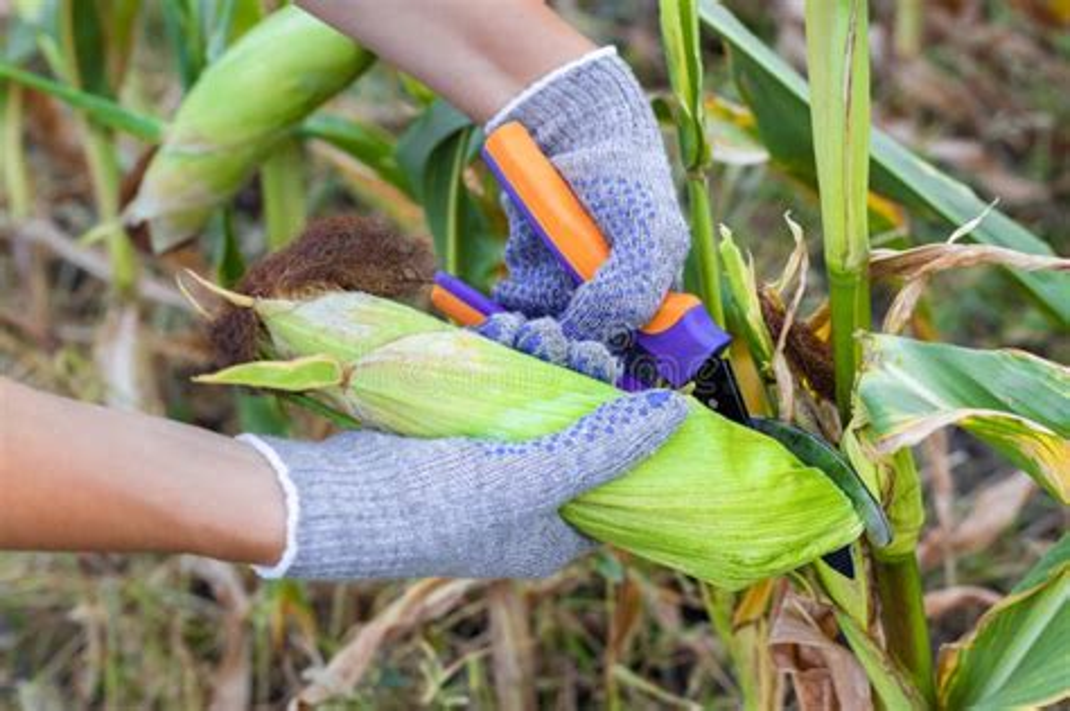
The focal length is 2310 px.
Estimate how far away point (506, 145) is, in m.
1.026
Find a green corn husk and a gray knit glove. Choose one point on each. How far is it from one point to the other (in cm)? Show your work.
Green corn husk: at (522, 398), depth ≈ 95.0 cm
Gray knit glove: at (454, 495), depth ≈ 92.3 cm
Difference in the image plane ≈ 4.7 cm
Depth difference = 95.0 − 92.3 = 2.7 cm
Distance = √(difference in the image plane² + depth difference²) = √(4.7² + 2.7²) = 5.4 cm
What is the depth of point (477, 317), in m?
1.025
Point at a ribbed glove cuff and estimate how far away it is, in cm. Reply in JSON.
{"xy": [583, 107], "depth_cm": 105.5}
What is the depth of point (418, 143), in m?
1.217
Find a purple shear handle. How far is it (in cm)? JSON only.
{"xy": [658, 346], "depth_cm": 100.4}
